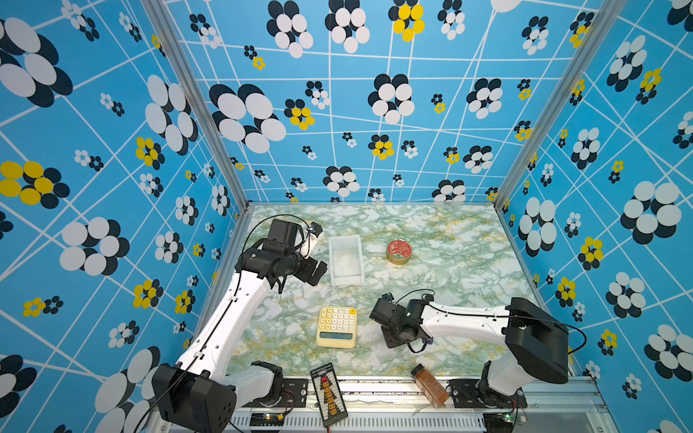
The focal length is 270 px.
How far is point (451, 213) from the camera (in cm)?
119.2
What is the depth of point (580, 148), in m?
0.81
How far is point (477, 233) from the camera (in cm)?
111.4
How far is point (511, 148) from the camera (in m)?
1.03
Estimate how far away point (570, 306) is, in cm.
84.8
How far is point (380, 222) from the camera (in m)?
1.16
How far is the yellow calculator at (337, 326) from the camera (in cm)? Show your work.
Edges: (317, 325), (357, 328)
Physical size ≈ 12.7 cm
Size in the image = √((357 − 317)² + (328 − 325)²) = 40 px
Distance from the camera = focal length × physical size ÷ size in the image = 270 × 12.7 ÷ 40 = 85.7 cm
